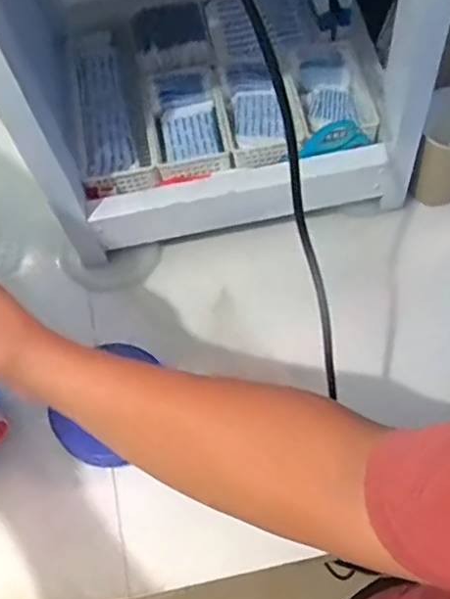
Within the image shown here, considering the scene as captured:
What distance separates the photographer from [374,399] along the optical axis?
0.600m

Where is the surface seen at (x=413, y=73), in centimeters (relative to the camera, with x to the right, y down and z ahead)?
(16.5, -19.3, 55.1)

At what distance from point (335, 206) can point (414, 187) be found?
87mm

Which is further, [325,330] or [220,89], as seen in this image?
[220,89]

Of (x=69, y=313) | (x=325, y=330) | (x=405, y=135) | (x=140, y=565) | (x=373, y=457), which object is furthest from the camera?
(x=69, y=313)

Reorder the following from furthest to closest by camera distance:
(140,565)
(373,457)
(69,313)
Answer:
(69,313) → (140,565) → (373,457)

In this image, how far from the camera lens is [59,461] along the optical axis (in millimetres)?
599

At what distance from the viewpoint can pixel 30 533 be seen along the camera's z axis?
1.844 feet

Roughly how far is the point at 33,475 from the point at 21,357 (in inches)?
9.24

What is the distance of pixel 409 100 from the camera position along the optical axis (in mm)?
570

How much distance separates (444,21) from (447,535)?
40.1 cm

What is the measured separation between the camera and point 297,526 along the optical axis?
1.245ft

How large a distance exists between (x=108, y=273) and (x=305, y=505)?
38.7 centimetres

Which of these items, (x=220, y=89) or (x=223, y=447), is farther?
(x=220, y=89)

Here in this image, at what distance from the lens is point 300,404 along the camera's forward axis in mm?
404

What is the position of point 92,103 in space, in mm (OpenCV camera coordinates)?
(-140, -205, 699)

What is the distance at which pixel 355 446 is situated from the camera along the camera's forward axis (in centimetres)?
38.0

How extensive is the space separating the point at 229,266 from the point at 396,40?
0.845 ft

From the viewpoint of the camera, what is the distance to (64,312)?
0.670m

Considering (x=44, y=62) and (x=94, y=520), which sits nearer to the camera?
(x=94, y=520)

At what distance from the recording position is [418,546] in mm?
295

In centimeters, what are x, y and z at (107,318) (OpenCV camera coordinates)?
(-12.4, 2.3, 65.3)

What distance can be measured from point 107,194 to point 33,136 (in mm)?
117
